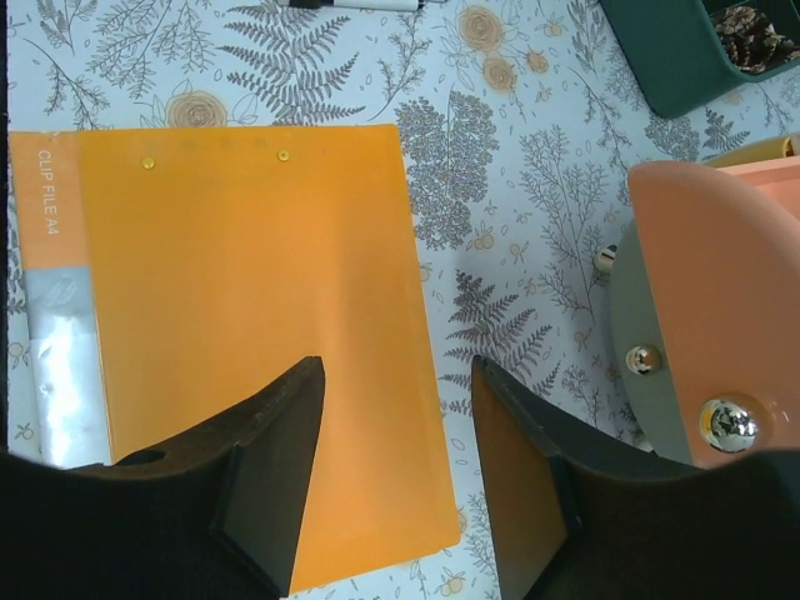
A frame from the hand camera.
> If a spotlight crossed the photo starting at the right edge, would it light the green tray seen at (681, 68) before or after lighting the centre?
before
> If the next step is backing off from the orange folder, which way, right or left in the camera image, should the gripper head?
right
